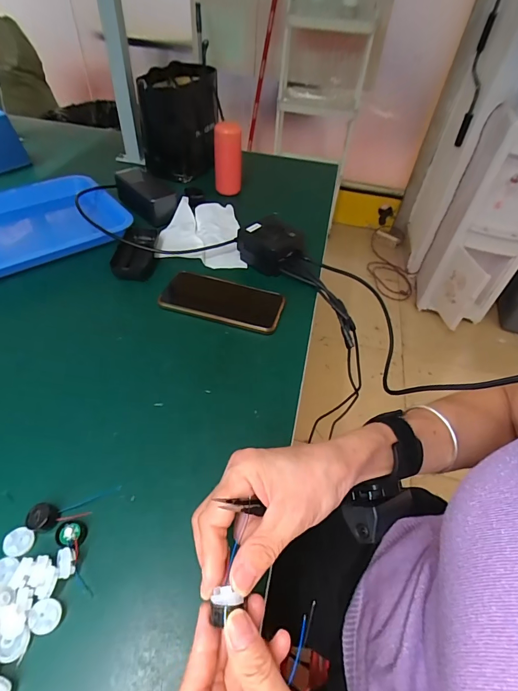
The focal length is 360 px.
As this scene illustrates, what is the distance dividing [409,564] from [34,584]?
0.334 m

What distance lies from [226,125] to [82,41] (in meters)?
1.805

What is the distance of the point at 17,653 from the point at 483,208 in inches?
68.29

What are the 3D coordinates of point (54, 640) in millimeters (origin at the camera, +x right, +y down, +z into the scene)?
(-145, 209, 258)

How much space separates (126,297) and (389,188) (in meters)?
2.382

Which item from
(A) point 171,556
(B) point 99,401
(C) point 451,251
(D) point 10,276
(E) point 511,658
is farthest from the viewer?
(C) point 451,251

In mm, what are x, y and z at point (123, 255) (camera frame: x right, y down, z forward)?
(-196, -131, 528)

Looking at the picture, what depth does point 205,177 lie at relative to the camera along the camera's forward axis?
0.794 m

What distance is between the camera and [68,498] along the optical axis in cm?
32.5

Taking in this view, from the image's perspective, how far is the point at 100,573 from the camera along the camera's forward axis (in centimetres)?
28.8

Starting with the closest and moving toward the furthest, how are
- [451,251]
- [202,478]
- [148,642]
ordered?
[148,642]
[202,478]
[451,251]

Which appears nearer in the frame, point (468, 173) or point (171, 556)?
point (171, 556)

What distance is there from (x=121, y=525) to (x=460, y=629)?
257 millimetres

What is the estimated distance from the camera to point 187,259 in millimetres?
570

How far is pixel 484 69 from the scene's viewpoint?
5.122 feet

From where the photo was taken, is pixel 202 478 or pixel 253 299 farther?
pixel 253 299

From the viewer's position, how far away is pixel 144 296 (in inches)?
20.14

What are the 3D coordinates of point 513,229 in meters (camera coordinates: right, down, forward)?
(0.993, -0.454, 1.422)

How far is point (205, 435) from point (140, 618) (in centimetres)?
16.0

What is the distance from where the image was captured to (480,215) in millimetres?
1442

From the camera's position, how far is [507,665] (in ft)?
0.580

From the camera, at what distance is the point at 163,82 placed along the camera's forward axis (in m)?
0.723

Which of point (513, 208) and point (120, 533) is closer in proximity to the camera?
point (120, 533)
